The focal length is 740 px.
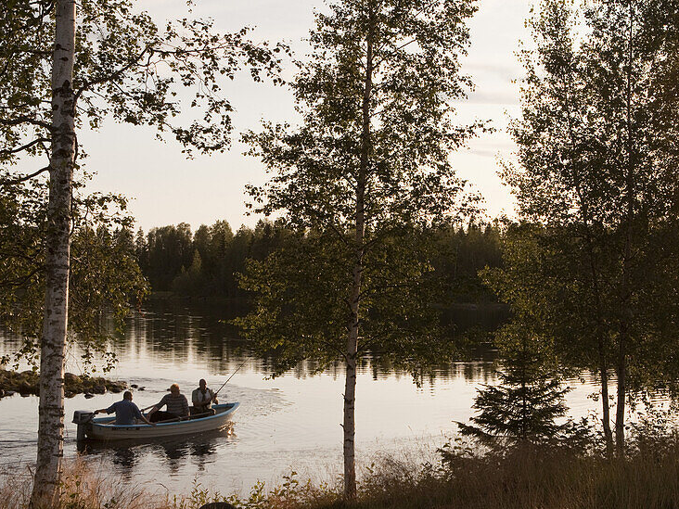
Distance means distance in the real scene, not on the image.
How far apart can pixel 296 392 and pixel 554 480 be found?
3060cm

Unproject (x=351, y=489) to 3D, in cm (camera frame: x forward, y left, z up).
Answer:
(1396, -22, -446)

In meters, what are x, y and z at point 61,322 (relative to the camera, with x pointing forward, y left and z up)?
(9.36, 3.49, -0.85)

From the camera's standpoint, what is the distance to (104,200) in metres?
10.3

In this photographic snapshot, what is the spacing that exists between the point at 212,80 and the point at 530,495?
6.78m

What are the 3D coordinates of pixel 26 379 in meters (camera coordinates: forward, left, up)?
(37.87, 15.93, -6.38)

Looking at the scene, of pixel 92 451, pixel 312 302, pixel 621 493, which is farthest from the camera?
pixel 92 451

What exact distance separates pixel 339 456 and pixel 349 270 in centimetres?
1173

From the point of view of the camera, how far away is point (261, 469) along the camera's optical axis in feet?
75.2

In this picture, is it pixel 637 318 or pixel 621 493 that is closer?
pixel 621 493

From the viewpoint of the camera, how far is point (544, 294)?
55.8 ft

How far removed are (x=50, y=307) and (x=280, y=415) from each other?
24478mm

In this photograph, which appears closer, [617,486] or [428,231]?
[617,486]

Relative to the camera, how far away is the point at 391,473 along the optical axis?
12976 mm

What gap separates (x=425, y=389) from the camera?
131 ft

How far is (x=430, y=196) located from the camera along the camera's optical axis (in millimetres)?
15167

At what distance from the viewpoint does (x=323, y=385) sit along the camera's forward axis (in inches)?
1677

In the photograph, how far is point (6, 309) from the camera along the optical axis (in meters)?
10.2

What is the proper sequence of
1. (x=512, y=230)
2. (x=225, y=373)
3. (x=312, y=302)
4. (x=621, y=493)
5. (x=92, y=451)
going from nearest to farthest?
1. (x=621, y=493)
2. (x=312, y=302)
3. (x=512, y=230)
4. (x=92, y=451)
5. (x=225, y=373)

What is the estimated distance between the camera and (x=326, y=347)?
15.5 meters

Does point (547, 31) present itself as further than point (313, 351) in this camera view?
Yes

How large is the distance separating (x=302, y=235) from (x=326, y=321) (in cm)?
184

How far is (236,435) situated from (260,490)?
15.1 meters
